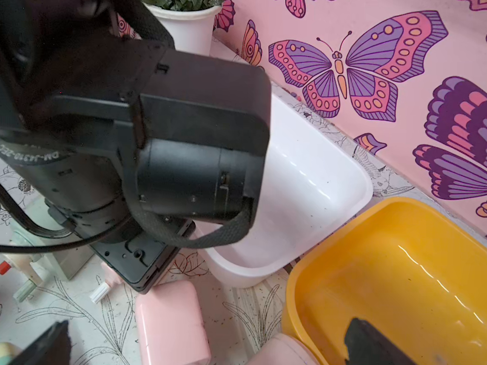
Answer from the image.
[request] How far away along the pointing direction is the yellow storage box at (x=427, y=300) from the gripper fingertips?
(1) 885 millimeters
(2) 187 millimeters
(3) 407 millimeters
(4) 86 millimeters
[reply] (2) 187 millimeters
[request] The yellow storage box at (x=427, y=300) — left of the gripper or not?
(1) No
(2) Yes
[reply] (1) No
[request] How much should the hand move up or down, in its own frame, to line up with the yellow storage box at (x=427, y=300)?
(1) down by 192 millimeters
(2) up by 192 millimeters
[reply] (1) down by 192 millimeters
